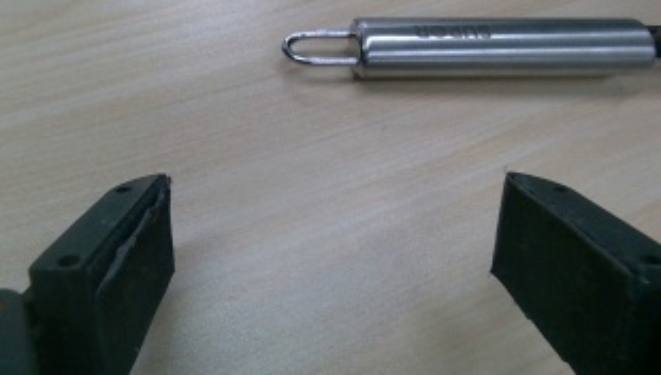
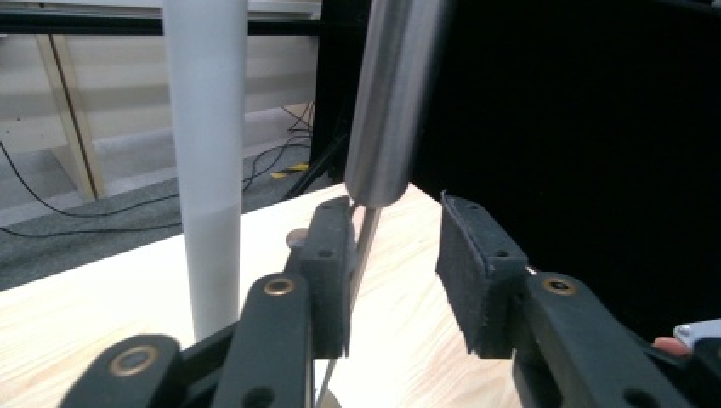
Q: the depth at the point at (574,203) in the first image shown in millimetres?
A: 86
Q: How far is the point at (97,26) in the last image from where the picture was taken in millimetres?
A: 737
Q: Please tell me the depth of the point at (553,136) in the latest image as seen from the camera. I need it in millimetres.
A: 1042
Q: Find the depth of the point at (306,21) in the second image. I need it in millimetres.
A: 1159
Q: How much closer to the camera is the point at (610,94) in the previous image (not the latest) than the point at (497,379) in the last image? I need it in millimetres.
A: 206
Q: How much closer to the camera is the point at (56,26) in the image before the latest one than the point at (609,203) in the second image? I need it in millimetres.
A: 866
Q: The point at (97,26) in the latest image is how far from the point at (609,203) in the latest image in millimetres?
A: 1292
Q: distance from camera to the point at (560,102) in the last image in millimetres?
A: 996
